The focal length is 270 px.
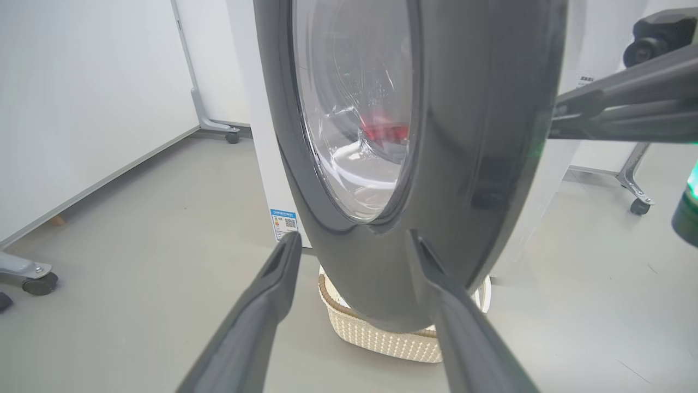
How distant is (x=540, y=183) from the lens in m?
0.414

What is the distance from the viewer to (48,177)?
2.135 feet

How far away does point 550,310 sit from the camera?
523 mm

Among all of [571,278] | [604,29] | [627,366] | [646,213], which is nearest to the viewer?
[604,29]

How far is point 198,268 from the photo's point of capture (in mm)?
590

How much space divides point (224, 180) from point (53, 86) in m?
0.469

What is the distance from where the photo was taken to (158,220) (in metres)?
0.713

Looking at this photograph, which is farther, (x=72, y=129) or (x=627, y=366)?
(x=72, y=129)

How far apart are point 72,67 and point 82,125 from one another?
148 millimetres

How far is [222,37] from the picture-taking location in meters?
0.889

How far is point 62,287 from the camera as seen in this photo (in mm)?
533

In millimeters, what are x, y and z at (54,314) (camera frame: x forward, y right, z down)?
(482, -563, 235)

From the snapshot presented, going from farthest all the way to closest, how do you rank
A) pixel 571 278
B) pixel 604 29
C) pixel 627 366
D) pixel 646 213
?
pixel 646 213 → pixel 571 278 → pixel 627 366 → pixel 604 29

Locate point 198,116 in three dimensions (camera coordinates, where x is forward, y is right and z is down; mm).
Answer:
(1063, -599, -302)

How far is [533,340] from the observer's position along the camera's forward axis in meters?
0.471

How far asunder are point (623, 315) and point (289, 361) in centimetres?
66.3

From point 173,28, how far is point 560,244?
4.353 feet

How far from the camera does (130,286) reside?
0.543 meters

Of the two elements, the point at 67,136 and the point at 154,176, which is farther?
the point at 154,176

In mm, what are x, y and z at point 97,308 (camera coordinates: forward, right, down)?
(499, -485, 226)

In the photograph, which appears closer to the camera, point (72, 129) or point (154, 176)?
point (72, 129)

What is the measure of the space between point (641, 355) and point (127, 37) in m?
1.414

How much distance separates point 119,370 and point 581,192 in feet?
4.138
